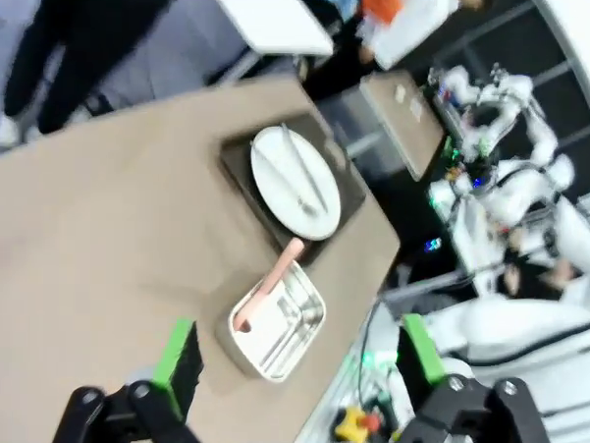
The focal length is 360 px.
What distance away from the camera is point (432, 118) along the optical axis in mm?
2685

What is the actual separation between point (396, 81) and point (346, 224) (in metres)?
1.940

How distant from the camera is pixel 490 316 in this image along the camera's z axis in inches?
29.01

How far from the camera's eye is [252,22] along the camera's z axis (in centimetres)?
97.5

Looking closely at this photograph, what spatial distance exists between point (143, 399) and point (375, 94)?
6.583ft

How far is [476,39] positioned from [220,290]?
14.224ft

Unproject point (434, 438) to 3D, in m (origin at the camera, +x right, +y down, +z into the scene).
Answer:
(0.035, 0.053, 0.072)

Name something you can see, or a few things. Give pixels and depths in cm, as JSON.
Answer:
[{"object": "plate", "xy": [295, 183], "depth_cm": 74.6}]

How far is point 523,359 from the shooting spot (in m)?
0.647

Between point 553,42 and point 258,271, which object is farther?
point 553,42

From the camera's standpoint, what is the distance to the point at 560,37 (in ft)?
9.368

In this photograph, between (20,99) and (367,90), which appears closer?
(20,99)

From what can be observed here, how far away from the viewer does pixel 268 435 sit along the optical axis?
0.474 metres

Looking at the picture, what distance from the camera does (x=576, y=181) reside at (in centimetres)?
347.6

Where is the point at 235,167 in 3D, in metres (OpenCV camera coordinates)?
(-0.111, -0.101, 0.652)

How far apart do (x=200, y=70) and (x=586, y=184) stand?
14.748 feet

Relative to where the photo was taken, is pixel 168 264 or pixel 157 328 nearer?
pixel 157 328

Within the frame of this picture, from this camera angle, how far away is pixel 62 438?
2.74 inches
